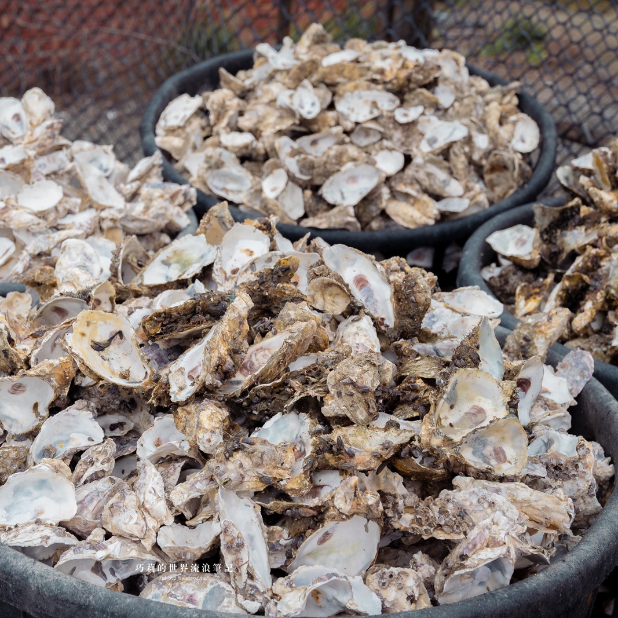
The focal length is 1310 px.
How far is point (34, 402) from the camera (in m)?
1.271
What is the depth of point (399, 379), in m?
1.273
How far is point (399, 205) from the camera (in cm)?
178.9
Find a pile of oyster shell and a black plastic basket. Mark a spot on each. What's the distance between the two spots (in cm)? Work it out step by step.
Pile of oyster shell: at (353, 135), depth ≈ 185.8 cm
Black plastic basket: at (355, 238), depth ≈ 175.7 cm
Gap in the image plane ≈ 15.2 cm
Depth gap = 185.8 - 175.7 = 10.1 cm
Total distance = √(gap in the image plane² + depth gap²) = √(15.2² + 10.1²) = 18.2 cm
